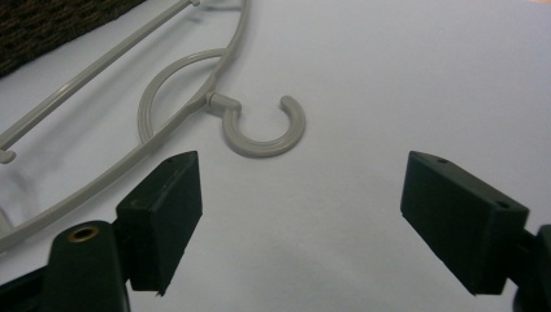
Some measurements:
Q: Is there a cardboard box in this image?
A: No.
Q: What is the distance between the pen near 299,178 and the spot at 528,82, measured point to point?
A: No pen in view.
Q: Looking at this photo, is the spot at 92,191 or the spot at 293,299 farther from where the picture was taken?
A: The spot at 92,191.
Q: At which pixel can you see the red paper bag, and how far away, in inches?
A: Not found.
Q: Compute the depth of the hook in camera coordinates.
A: 8.4 inches.
